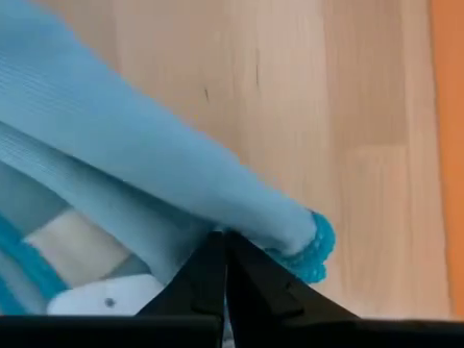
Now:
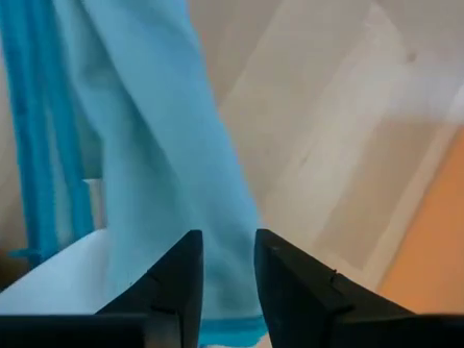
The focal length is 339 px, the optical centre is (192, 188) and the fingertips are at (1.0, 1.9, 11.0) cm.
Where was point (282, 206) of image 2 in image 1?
[264, 136]
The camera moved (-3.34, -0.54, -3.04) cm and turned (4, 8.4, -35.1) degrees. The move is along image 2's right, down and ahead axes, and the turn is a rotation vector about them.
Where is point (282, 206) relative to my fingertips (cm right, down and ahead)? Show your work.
Same point in image 1: (264, 136)
Lens distortion: small
Without the rotation = (264, 136) rotated by (-4, -8.4, 35.1) degrees = (225, 194)
Shift in x = 225 - 282 = -57 px
Pixels from centre = 225 - 192 = 33 px
Depth = (focal length * move right - pixels from centre * move ahead) / shift = (339 * (-3.34) - 33 * (-3.04)) / (-57) = (-1132.26 - (-100.32)) / (-57) = -1031.94 / (-57) = 18.1 cm
Right of the camera = (x - centre x) * depth / focal length = (282 - 192) * 18.1 / 339 = 4.8 cm
Down from the camera = (y - centre y) * depth / focal length = (206 - 188) * 18.1 / 339 = 1.0 cm
Offset = (right, down, depth) - fingertips = (4.8, 1.0, 18.1) - (1.0, 1.9, 11.0) = (3.8, -0.9, 7.1) cm
Would closing now pinch that exact spot? no
